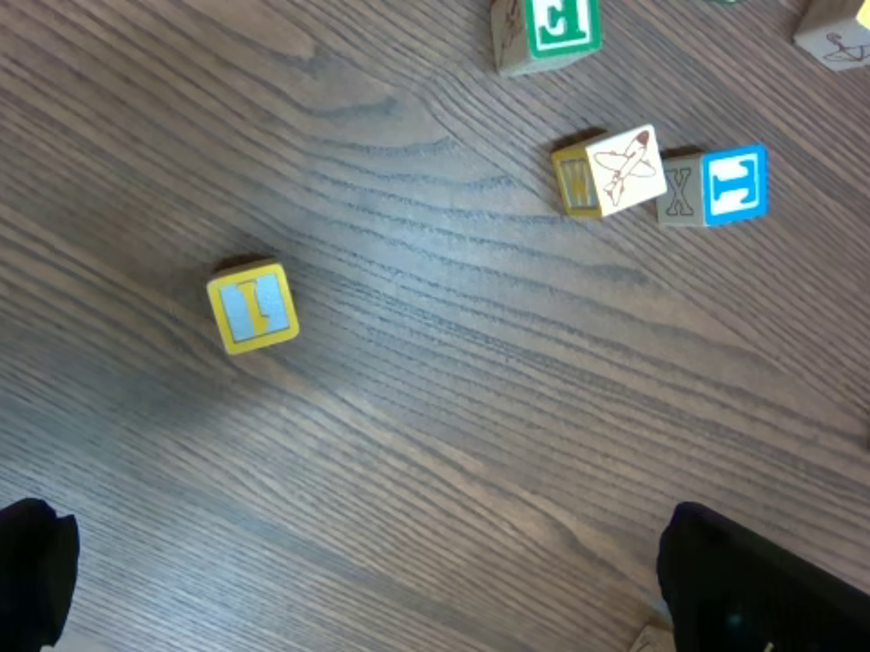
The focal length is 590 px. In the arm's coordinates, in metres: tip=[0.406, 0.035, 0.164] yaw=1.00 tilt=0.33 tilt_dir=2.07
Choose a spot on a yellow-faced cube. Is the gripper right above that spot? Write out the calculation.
Yellow-faced cube: at (249, 296)
Spot straight below the gripper: (283, 340)
Error right in the picture ≈ -0.015 m
Error up in the picture ≈ 0.023 m
Picture right, in the arm's axes = (cos(yaw), sin(yaw)) = (cos(1.00), sin(1.00)) = (0.540, 0.841)
Picture up, in the arm's axes = (-sin(yaw), cos(yaw)) = (-0.841, 0.540)
Move = error right · picture right + error up · picture up = -0.015 · (0.540, 0.841) + 0.023 · (-0.841, 0.540) = (-0.027, 0.000) m
New position = tip + move = (0.406, 0.035) + (-0.027, 0.000) = (0.379, 0.035) m
Length of the move = √((-0.027)² + 0.000²) = 0.027 m
Lined up (within 0.02 m)? 0.027 ≥ 0.02, so no
